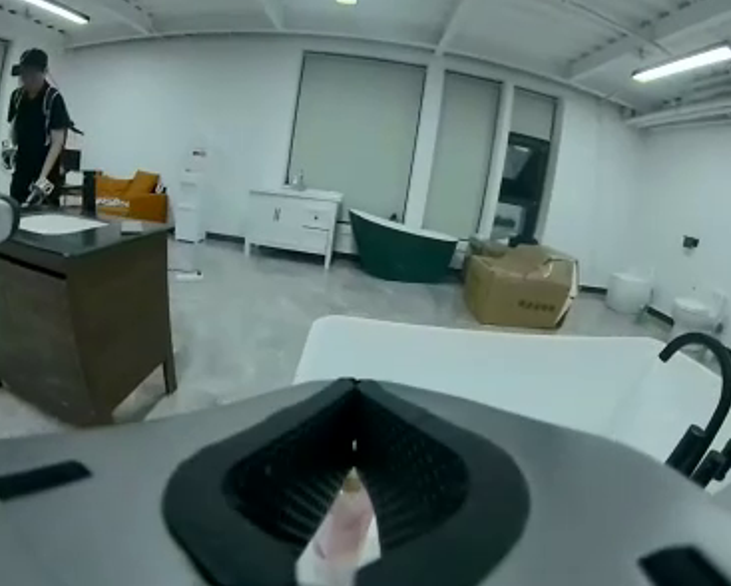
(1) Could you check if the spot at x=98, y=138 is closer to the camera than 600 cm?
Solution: yes
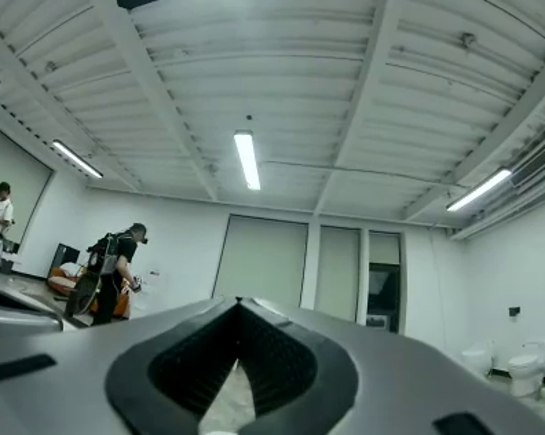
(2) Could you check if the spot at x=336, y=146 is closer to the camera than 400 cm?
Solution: yes
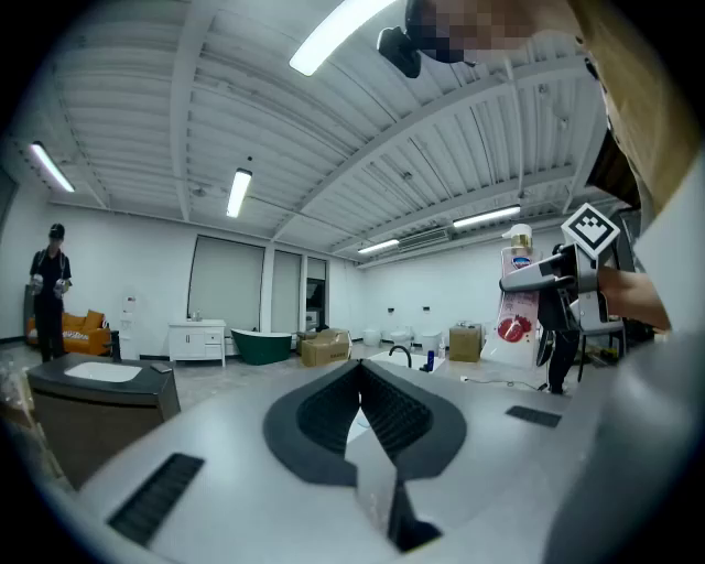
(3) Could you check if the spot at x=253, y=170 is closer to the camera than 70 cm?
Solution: no
